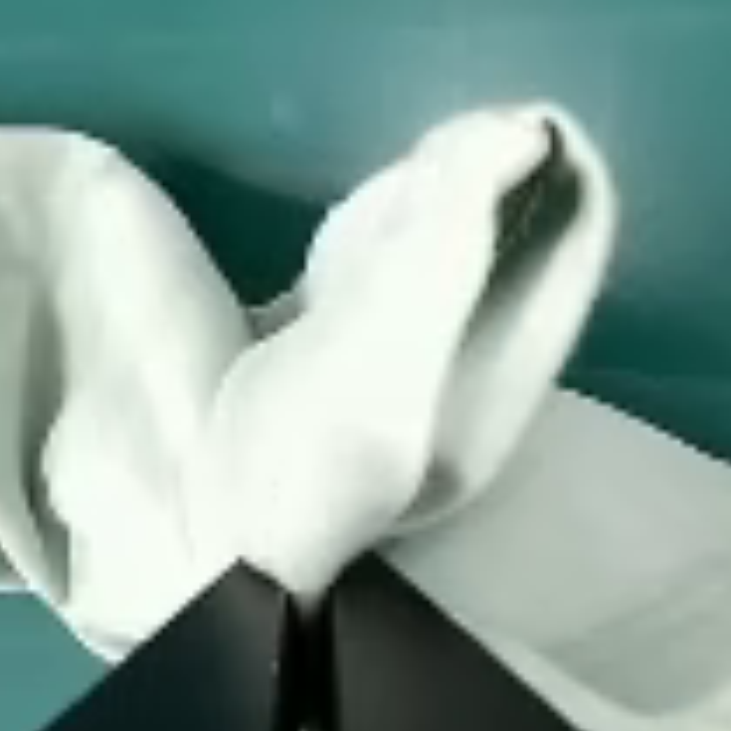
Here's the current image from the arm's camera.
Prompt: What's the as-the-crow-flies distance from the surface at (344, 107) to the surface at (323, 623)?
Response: 260 mm.

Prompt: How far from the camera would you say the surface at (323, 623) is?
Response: 145 mm.

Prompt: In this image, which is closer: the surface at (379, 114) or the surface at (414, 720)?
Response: The surface at (414, 720).

